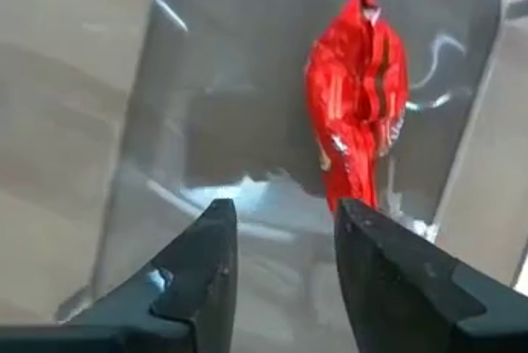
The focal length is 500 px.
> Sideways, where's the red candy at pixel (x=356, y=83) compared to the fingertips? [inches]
right 0.9 in
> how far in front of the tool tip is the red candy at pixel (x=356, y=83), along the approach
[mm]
57 mm
